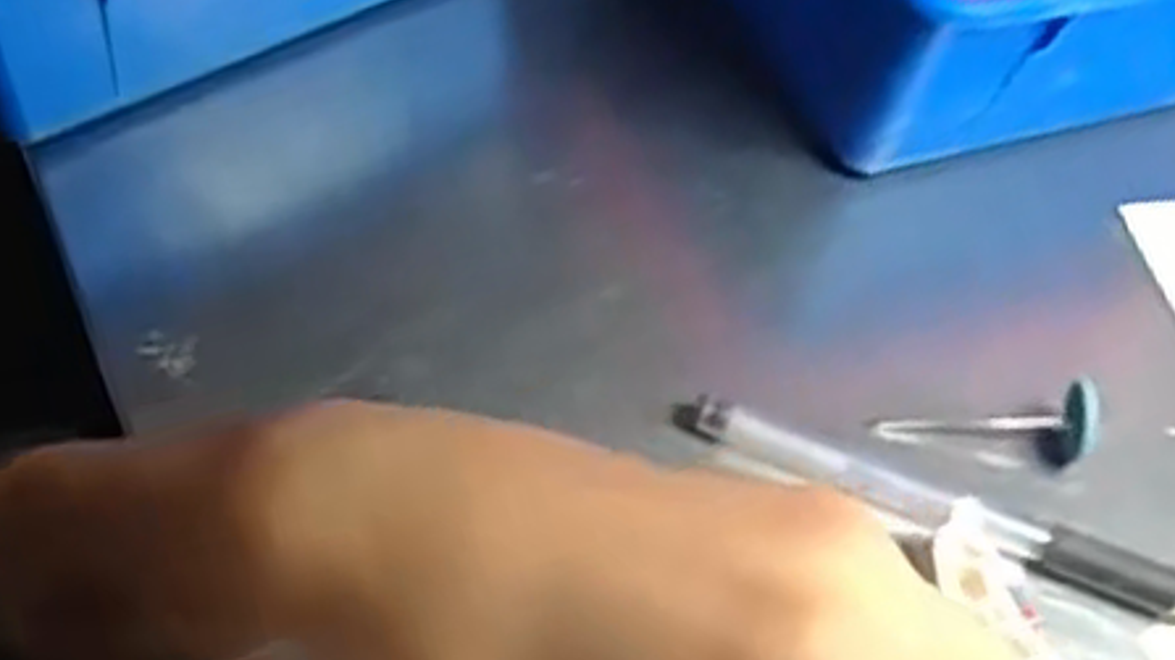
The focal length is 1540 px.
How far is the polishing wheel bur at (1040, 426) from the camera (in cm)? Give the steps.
Opposite edges: (870, 435), (1098, 387)
Physical span ≈ 5.4 cm
Apparent span = sqrt((1098 - 870)^2 + (435 - 387)^2) = 233 px
Distance from the camera = focal length * physical span / apparent span = 1540 * 5.4 / 233 = 35.7 cm
